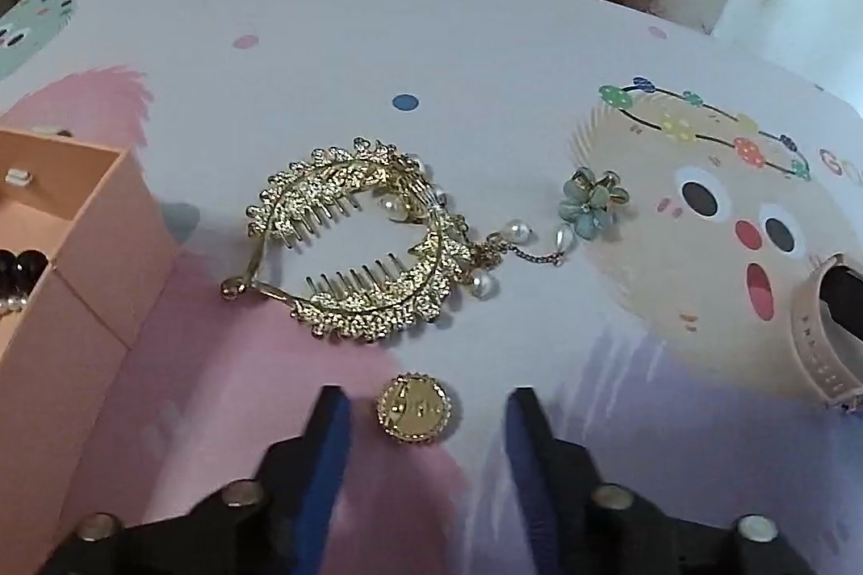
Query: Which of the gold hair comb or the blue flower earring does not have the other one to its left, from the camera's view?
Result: the gold hair comb
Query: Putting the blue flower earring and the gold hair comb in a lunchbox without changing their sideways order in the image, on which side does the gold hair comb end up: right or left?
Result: left
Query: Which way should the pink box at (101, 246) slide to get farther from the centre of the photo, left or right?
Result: left
